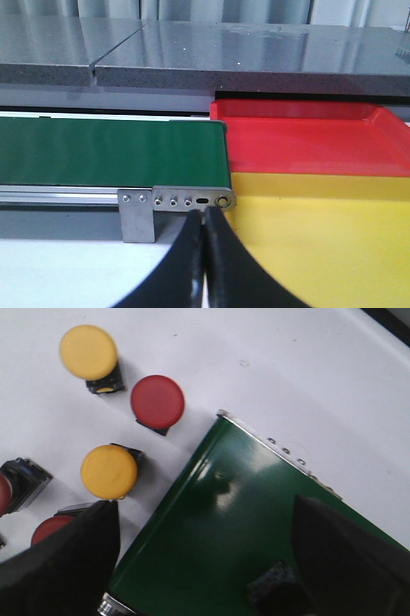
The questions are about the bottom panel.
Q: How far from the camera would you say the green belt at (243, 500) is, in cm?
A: Approximately 23.2 centimetres
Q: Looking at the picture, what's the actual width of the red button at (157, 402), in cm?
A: Approximately 3.9 centimetres
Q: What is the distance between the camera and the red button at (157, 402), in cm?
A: Approximately 22.2 centimetres
